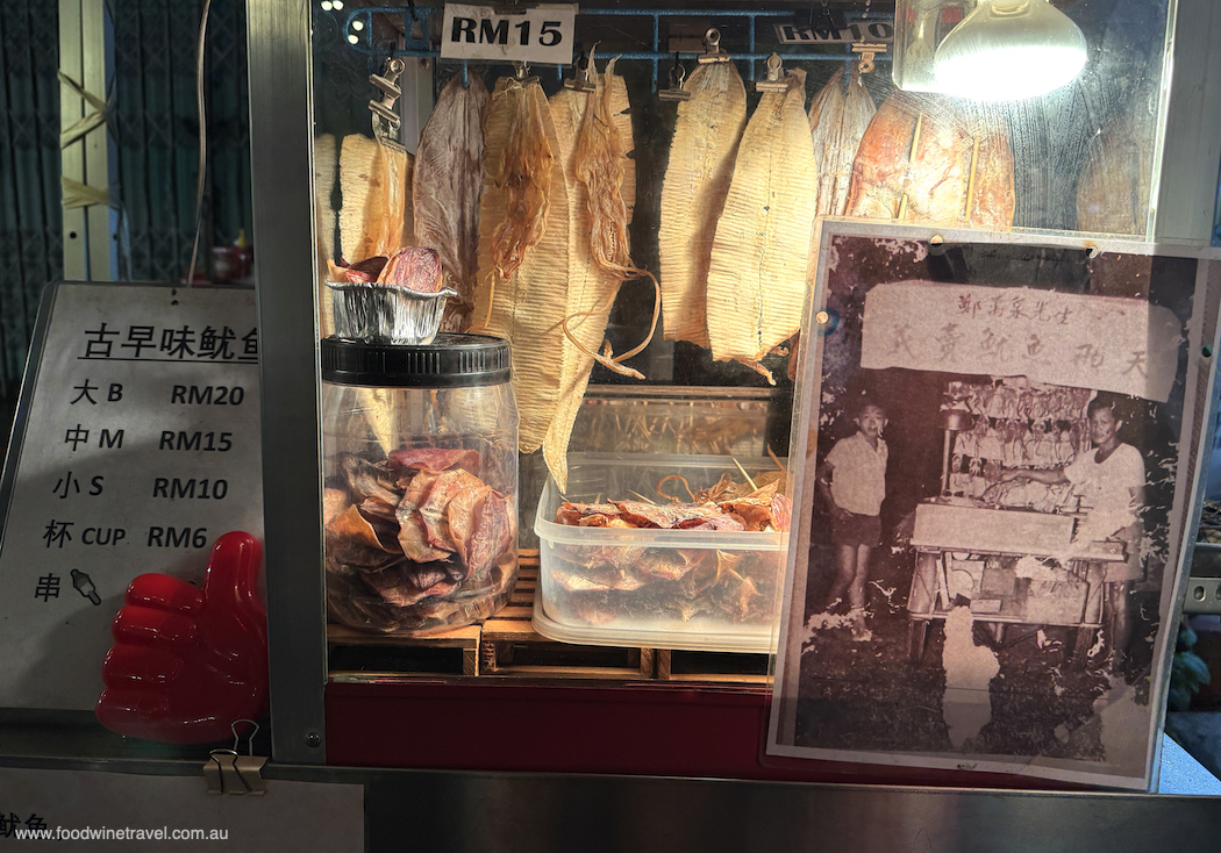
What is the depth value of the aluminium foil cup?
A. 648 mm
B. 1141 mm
A. 648 mm
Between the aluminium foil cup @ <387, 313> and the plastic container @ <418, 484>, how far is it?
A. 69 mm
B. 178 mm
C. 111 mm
C. 111 mm
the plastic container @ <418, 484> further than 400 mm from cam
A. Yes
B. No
A. Yes
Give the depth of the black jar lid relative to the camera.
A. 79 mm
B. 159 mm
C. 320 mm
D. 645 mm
D. 645 mm
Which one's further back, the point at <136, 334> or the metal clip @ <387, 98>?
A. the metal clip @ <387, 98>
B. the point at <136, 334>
B. the point at <136, 334>
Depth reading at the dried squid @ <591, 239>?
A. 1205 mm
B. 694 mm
B. 694 mm
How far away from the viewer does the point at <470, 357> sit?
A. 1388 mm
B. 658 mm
B. 658 mm
